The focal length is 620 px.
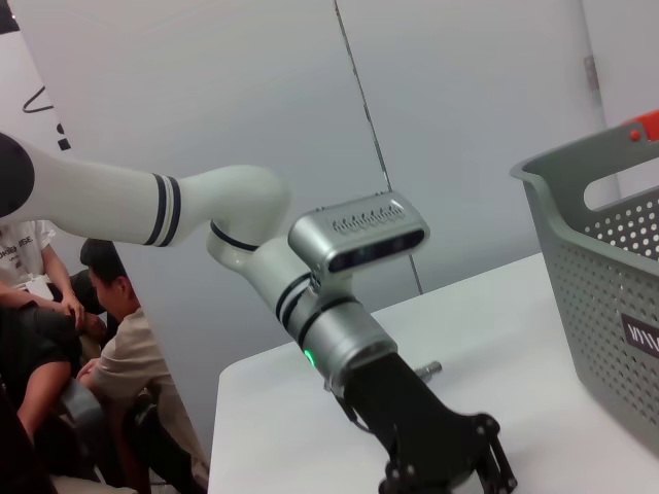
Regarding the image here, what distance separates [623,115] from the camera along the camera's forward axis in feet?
2.617

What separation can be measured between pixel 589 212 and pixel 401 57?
384 millimetres

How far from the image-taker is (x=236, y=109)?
838 mm

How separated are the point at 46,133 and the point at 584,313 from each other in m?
1.957

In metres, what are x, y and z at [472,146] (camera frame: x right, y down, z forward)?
(0.188, -0.142, 0.862)

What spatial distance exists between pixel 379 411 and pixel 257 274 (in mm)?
179

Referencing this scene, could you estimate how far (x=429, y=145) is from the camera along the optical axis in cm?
86.1

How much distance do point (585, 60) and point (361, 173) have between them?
325 millimetres

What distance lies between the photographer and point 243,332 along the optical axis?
36.08 inches

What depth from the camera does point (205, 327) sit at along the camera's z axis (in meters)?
0.910

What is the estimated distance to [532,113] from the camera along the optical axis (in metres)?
0.850

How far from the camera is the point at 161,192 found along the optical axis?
1.760ft

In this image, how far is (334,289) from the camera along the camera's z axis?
1.660 feet

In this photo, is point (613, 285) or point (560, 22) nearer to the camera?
point (613, 285)

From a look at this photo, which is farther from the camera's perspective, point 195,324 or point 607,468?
point 195,324

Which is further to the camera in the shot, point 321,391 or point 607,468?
point 321,391

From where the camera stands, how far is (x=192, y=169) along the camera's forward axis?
856mm

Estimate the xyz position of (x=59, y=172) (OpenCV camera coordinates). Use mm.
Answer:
(-212, -60, 484)

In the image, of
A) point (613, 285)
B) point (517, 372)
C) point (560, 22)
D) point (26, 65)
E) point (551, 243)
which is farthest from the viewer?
point (26, 65)

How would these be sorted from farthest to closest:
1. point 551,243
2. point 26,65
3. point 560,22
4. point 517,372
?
point 26,65
point 560,22
point 517,372
point 551,243

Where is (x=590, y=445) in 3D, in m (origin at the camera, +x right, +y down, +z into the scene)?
(0.188, 0.144, 0.465)

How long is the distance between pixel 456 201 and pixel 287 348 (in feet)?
1.032

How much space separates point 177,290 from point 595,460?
0.613 m
